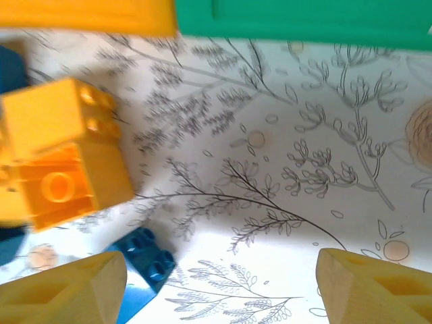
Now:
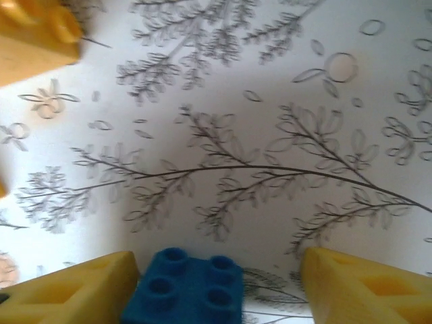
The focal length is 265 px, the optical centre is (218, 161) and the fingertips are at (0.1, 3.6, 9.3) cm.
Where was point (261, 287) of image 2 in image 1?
[212, 274]
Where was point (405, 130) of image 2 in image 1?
[294, 175]
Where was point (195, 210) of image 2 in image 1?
[172, 220]
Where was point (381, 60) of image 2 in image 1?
[277, 136]
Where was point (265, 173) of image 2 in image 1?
[214, 198]
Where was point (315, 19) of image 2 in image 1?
[241, 114]
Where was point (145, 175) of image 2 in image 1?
[144, 197]
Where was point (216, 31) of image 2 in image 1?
[188, 118]
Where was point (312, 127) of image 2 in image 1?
[241, 172]
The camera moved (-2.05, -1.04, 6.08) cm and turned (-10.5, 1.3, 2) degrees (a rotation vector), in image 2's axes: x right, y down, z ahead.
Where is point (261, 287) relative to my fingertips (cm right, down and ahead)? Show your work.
In image 1: (212, 274)
Lens distortion: small
With the camera's turn undone = (212, 274) rotated by (10.5, -1.3, -2) degrees = (209, 220)
Parallax in y = 220 - 287 = -67 px
Pixels from centre = 220 - 161 = 59 px
Depth = (focal length * move down - pixels from centre * move ahead) / parallax = (265 * (-1.04) - 59 * 6.08) / (-67) = (-275.6 - 358.72) / (-67) = -634.32 / (-67) = 9.5 cm
Right of the camera = (x - centre x) * depth / focal length = (261 - 218) * 9.5 / 265 = 1.5 cm
Down from the camera = (y - centre y) * depth / focal length = (287 - 161) * 9.5 / 265 = 4.5 cm
From the fingertips = (right, down, depth) - fingertips = (1.5, 4.5, 9.5) - (0.1, 3.6, 9.3) = (1.4, 0.9, 0.2) cm
Between the fingers? yes
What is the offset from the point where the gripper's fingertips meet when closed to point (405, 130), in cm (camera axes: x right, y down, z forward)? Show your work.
In image 1: (294, 175)
Lens distortion: small
With the camera's turn undone = (294, 175) rotated by (10.5, -1.3, -2) degrees = (288, 124)
Parallax in x = 288 - 405 = -117 px
Pixels from centre = 288 - 218 = 70 px
Depth = (focal length * move right - pixels from centre * move ahead) / parallax = (265 * (-2.05) - 70 * 6.08) / (-117) = (-543.25 - 425.6) / (-117) = -968.85 / (-117) = 8.3 cm
Right of the camera: about 6.0 cm
Down from the camera: about -1.0 cm
From the fingertips = (right, down, depth) - fingertips = (6.0, -1.0, 8.3) - (0.1, 3.6, 9.3) = (5.9, -4.6, -1.0) cm
Between the fingers? no
